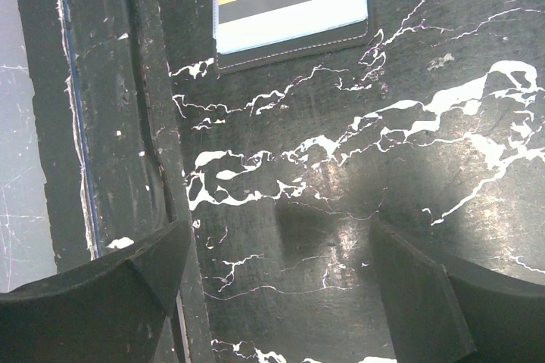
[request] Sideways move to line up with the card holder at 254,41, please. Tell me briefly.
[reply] Around 0.014 m left.
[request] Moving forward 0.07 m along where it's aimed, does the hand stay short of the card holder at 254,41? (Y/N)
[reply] Y
